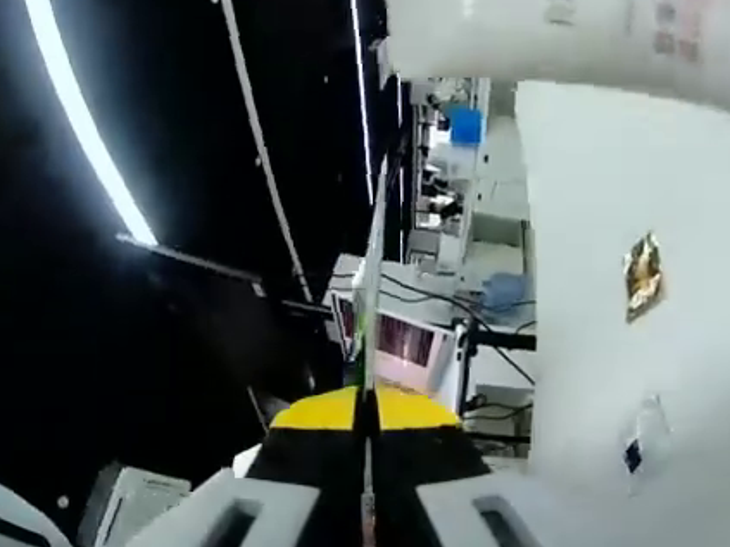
At what distance from the camera does pixel (551, 478) appear, in feet? Digits only. 1.1
depth of pixel (459, 323)
[feet] Digits only. 2.0
Estimate the camera's range to pixel (490, 380). [feet] Digits only. 6.5
